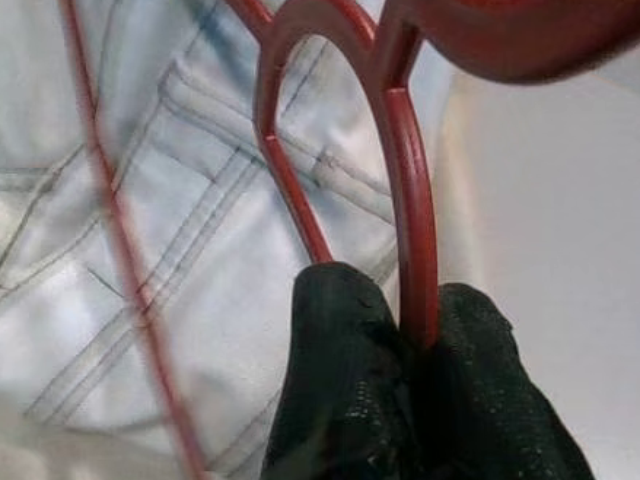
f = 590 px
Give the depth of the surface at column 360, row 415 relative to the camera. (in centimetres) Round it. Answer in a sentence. The surface at column 360, row 415 has a depth from the camera of 6 centimetres.
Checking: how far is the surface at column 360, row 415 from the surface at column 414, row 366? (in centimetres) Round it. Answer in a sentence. distance from the surface at column 360, row 415 to the surface at column 414, row 366 is roughly 2 centimetres
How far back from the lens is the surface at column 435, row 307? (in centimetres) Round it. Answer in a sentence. The depth of the surface at column 435, row 307 is 8 centimetres.
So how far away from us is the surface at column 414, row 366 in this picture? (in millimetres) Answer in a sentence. The z-distance from the camera to the surface at column 414, row 366 is 75 millimetres.
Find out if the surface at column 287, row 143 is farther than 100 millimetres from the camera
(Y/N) Y.
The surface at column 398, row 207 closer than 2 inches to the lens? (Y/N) N.
